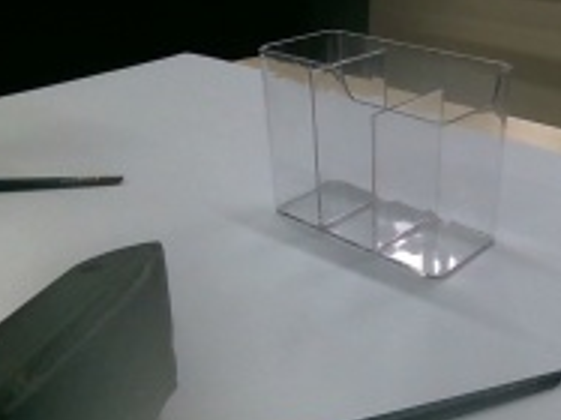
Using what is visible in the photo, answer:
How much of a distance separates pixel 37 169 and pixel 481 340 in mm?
341

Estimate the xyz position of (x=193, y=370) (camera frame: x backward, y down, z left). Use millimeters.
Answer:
(-283, 67, 35)

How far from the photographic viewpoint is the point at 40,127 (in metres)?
0.571

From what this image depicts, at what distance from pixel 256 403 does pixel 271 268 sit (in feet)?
0.329

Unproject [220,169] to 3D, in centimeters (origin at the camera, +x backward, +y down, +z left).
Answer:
(-47.2, -2.8, 3.9)

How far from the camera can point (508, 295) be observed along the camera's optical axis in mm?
307

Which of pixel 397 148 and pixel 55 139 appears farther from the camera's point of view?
pixel 55 139

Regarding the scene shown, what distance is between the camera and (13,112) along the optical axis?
0.611 metres

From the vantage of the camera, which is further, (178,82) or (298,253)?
(178,82)

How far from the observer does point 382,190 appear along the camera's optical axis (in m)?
0.327

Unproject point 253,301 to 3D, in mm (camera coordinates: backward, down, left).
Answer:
(-324, 45, 12)

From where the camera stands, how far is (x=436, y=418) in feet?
0.785

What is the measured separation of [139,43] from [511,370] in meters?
1.142

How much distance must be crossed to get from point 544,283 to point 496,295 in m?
0.028

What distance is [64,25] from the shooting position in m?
1.168

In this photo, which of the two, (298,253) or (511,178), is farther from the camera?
(511,178)

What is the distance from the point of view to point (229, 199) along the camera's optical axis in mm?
429

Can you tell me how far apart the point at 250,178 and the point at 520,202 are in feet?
0.594

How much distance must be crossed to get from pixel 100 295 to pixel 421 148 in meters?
0.238

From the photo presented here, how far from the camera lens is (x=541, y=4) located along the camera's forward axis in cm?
147.5

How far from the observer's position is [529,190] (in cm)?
40.5

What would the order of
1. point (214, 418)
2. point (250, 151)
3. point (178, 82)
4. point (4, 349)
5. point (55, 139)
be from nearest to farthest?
point (4, 349)
point (214, 418)
point (250, 151)
point (55, 139)
point (178, 82)

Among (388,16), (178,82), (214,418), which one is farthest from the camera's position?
(388,16)
